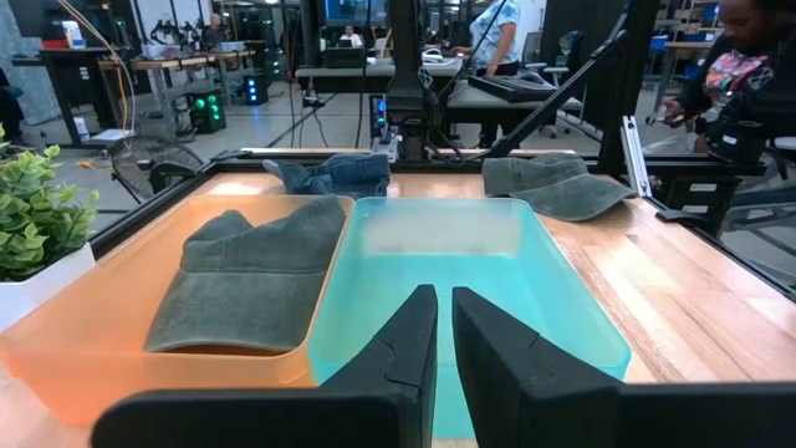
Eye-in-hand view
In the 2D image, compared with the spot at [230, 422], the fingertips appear higher.
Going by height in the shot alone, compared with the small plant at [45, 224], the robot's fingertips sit lower.
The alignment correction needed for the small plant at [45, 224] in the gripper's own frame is 11in left and 2in down.
